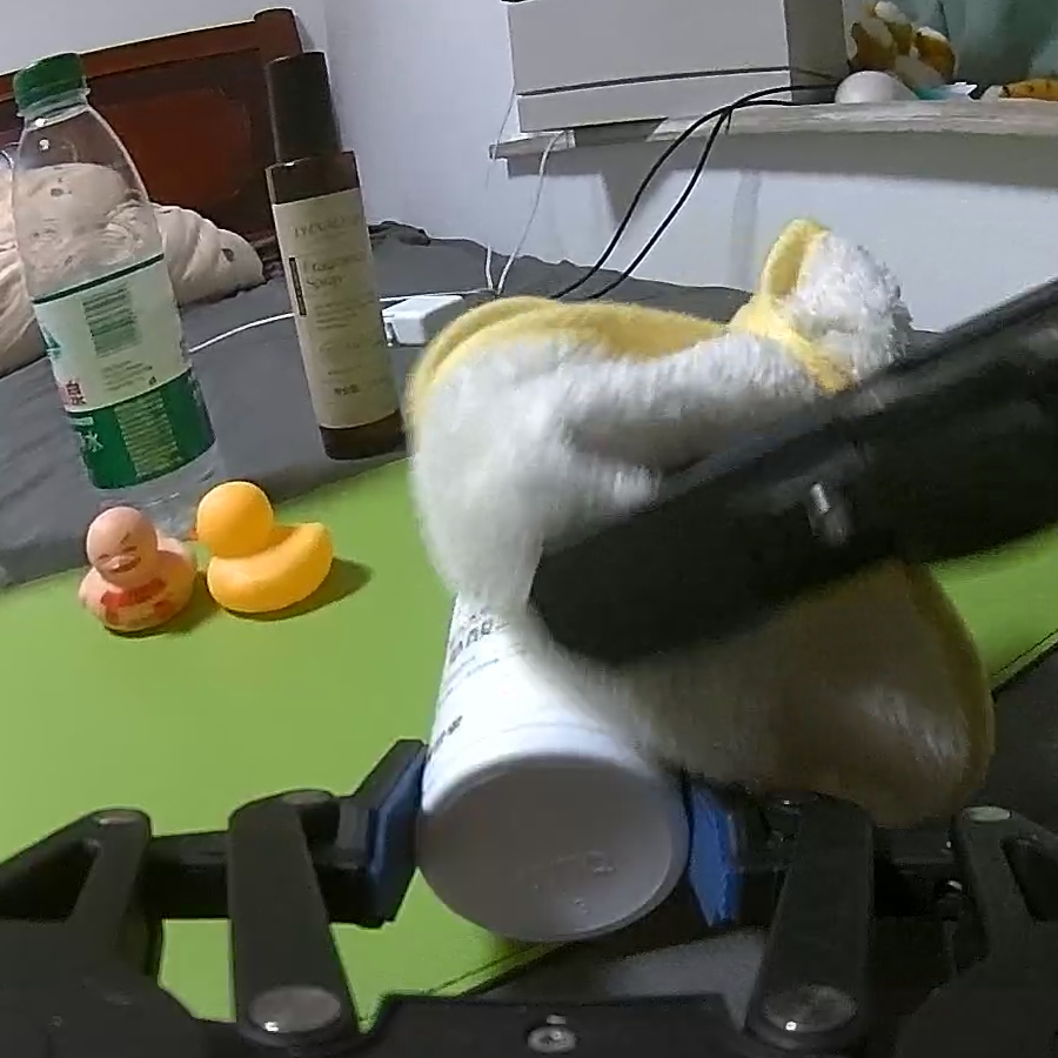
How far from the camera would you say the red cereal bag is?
I can't see the red cereal bag here.
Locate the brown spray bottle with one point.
333,268
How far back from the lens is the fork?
No fork in view, so I can't say.
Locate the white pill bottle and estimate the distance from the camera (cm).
537,796, 12.0 cm
